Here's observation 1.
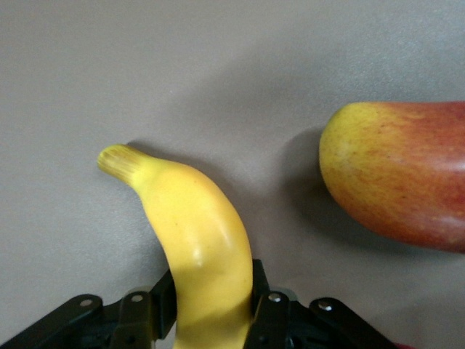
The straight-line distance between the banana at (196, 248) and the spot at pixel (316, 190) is 7.4 cm.
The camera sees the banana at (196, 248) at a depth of 11.5 cm.
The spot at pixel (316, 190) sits 15.2 cm from the camera.
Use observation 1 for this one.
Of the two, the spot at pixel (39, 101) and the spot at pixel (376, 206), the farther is the spot at pixel (39, 101).
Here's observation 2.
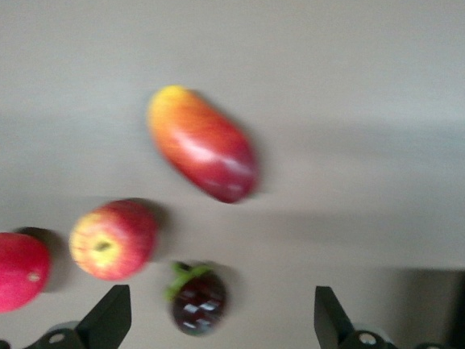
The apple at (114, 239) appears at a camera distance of 26.5 cm.
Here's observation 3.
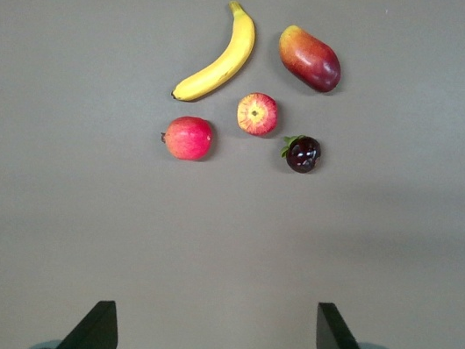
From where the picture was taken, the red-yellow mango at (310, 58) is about 53.1 cm away.
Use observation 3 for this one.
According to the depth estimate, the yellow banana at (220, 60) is 57.6 cm from the camera.
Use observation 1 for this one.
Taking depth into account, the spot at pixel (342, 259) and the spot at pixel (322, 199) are 3.6 cm apart.
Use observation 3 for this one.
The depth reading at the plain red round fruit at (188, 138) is 56.3 cm.
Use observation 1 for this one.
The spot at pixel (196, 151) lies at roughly 15.3 cm from the camera.
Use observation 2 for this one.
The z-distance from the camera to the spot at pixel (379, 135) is 29.4 cm.
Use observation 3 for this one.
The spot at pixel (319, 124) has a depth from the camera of 59.2 cm.
